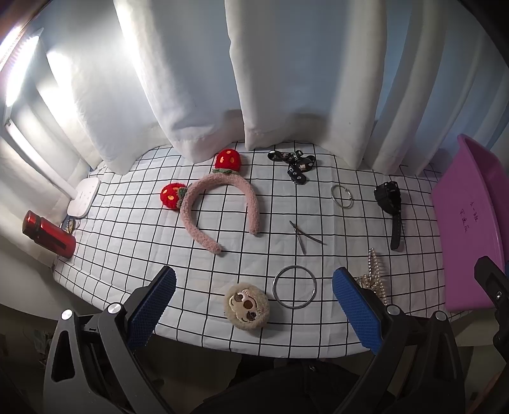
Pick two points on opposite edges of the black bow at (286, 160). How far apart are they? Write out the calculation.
Physical size ≈ 9.1 cm
Edge pixels: (269, 152), (307, 171)
Size in pixels = √((307 − 269)² + (171 − 152)²) = 42 px
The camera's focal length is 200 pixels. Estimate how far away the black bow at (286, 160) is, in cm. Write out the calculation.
Depth = focal length × physical size ÷ size in pixels = 200 × 9.1 ÷ 42 = 43.3 cm
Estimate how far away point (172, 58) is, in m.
0.217
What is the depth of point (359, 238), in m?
0.322
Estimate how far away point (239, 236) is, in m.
0.347
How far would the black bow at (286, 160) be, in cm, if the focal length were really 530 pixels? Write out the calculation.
Depth = focal length × physical size ÷ size in pixels = 530 × 9.1 ÷ 42 = 114.8 cm
